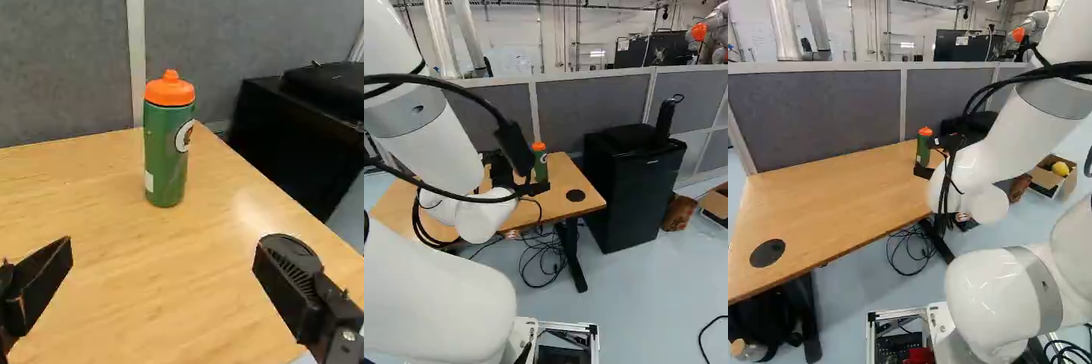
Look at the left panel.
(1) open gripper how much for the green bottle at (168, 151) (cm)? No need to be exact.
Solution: Around 7 centimeters, I'd say.
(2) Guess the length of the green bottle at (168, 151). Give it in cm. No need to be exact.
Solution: It comes to about 22 centimeters.
